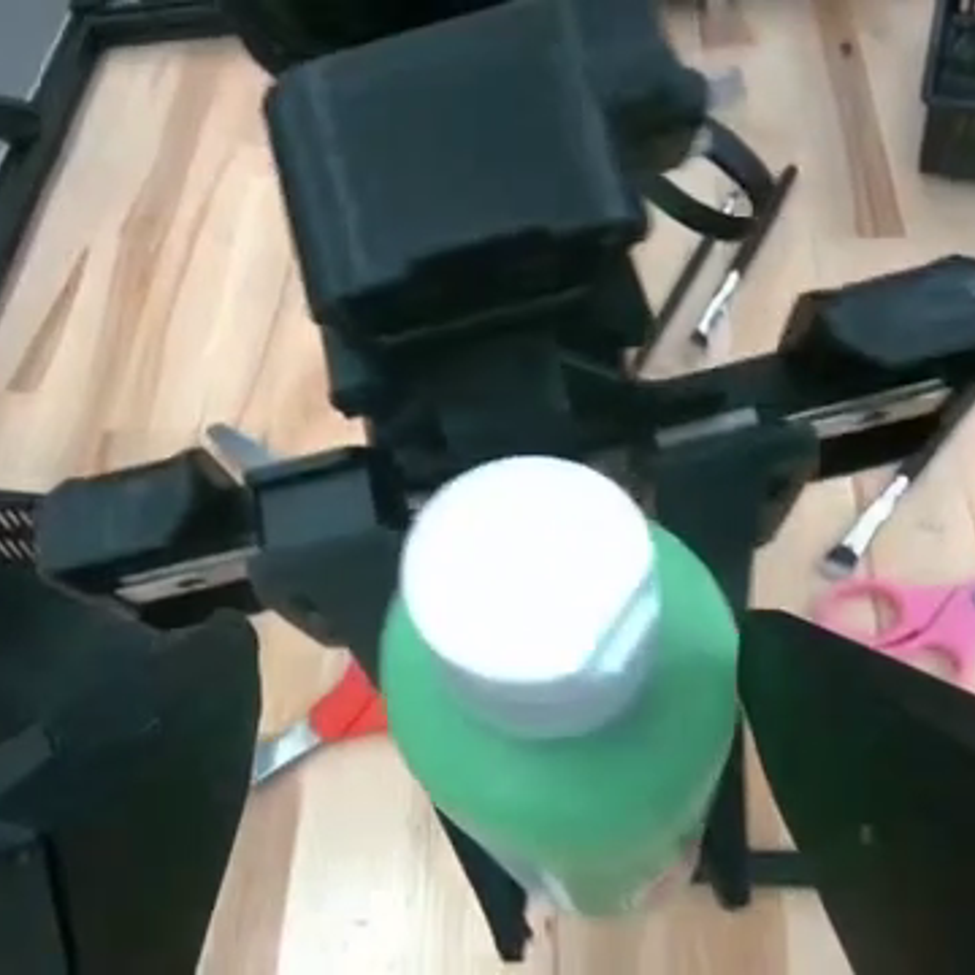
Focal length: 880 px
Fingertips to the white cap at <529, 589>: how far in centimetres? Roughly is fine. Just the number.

2

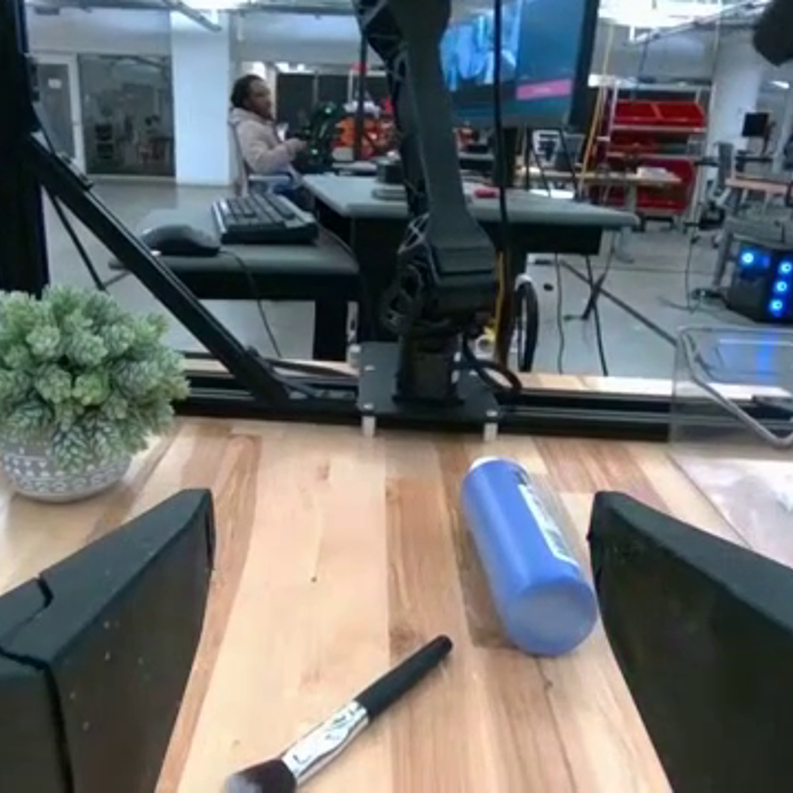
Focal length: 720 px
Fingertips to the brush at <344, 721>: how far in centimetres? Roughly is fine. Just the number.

24

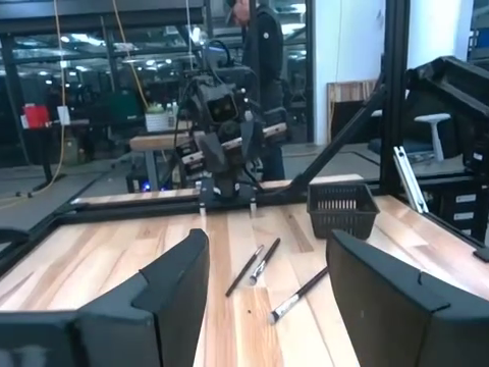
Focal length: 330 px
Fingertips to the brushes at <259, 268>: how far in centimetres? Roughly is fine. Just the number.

38

